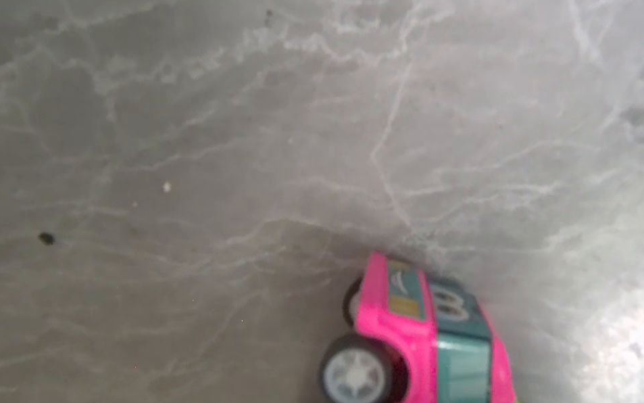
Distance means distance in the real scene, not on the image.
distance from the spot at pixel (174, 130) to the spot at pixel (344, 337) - 2 in
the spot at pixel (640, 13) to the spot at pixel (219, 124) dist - 3 in
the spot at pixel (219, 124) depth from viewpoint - 4 in
